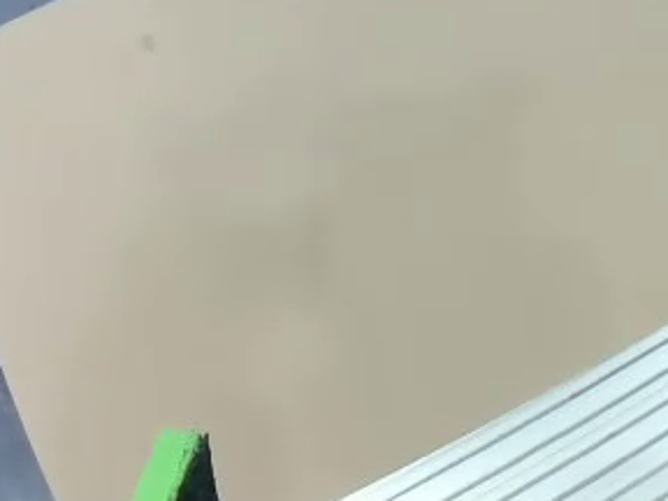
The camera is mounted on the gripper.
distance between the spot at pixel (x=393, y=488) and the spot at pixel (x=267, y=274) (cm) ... 26.8
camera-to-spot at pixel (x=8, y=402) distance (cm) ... 165.4
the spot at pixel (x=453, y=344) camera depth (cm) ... 76.5
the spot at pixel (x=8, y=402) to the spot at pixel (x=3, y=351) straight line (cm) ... 97.5
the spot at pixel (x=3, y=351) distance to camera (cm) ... 77.5
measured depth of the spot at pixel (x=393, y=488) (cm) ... 86.4
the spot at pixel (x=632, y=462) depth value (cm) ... 86.3
